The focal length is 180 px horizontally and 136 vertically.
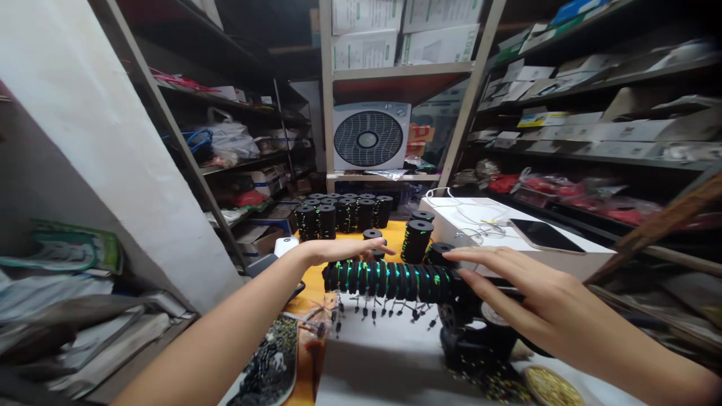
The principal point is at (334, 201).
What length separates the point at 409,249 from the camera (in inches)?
17.85

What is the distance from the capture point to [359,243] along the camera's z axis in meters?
0.258

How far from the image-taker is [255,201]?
1.241 meters

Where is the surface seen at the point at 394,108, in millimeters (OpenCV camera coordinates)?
(226, -462, 674)

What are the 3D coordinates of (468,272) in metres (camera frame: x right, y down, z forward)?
(0.136, 0.095, 0.182)

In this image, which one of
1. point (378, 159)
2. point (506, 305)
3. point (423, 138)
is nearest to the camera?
point (506, 305)

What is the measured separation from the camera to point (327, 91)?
57.3cm

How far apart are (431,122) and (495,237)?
305.9 cm

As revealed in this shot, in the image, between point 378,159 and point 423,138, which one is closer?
point 378,159

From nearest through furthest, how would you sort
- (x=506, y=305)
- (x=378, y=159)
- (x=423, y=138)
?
(x=506, y=305), (x=378, y=159), (x=423, y=138)

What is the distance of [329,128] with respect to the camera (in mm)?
632

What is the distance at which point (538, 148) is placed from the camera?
1.146m

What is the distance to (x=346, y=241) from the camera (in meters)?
0.257

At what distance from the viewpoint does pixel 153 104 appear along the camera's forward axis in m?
0.599

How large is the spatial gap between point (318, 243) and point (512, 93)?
6.305ft

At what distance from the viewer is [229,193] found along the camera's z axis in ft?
3.832

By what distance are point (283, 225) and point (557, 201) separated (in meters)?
1.778

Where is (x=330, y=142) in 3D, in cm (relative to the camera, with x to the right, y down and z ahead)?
(-1.7, -28.8, 66.5)

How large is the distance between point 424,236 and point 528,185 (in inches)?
54.29

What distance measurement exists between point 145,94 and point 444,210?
1052mm

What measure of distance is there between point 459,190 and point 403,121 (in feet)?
5.163

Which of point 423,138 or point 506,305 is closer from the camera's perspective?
point 506,305
